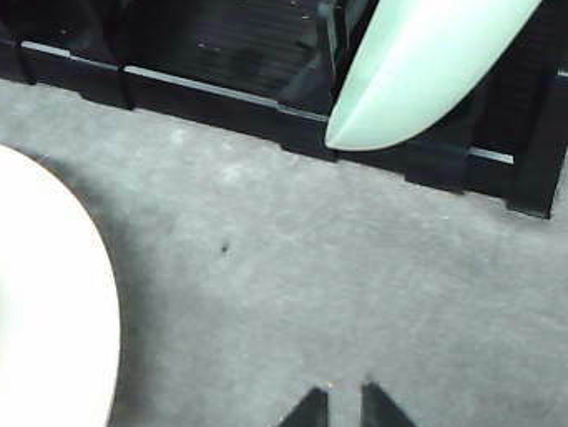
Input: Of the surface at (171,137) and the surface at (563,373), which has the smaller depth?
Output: The surface at (563,373).
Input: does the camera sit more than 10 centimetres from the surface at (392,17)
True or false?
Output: True.
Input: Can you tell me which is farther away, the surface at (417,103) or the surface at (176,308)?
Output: The surface at (176,308).
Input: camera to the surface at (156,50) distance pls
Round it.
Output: 32 centimetres.
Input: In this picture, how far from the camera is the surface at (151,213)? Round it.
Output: 30 centimetres.
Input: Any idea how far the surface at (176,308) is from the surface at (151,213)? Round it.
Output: 4 centimetres.
